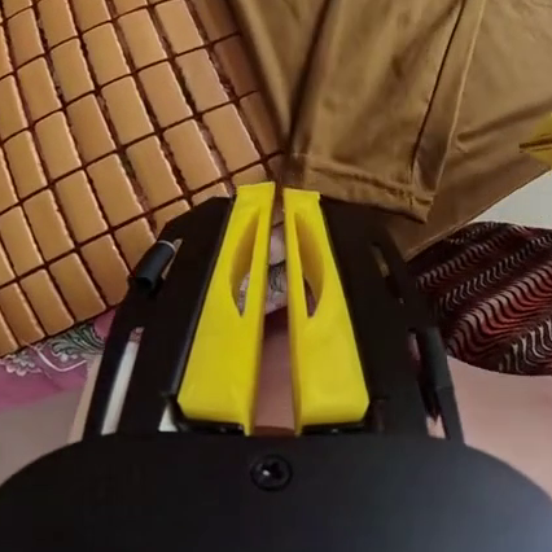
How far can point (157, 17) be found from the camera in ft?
0.561

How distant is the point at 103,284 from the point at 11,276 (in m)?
0.061

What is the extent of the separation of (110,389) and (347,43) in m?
0.212

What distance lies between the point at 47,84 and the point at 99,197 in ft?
0.251

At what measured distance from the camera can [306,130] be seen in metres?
0.189

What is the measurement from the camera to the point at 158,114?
7.14 inches

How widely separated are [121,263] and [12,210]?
0.246 feet

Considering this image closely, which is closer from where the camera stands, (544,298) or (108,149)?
(108,149)

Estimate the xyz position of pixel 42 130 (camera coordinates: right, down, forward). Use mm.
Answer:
(-137, -76, 174)

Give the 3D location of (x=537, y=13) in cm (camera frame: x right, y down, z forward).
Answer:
(22.1, -20.2, 20.0)

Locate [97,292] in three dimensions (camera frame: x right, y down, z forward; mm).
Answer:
(-100, 13, 196)

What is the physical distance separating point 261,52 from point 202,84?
1.51 inches

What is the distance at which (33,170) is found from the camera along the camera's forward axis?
17.8 cm

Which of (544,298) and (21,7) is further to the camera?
(544,298)

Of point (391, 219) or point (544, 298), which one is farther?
point (544, 298)

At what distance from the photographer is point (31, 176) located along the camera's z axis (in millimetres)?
178

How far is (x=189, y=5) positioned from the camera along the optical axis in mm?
175

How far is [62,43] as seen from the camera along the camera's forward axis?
165 mm

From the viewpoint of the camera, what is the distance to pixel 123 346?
7.5cm

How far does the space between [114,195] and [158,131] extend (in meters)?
0.043

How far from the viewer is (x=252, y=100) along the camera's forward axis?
18.9 cm
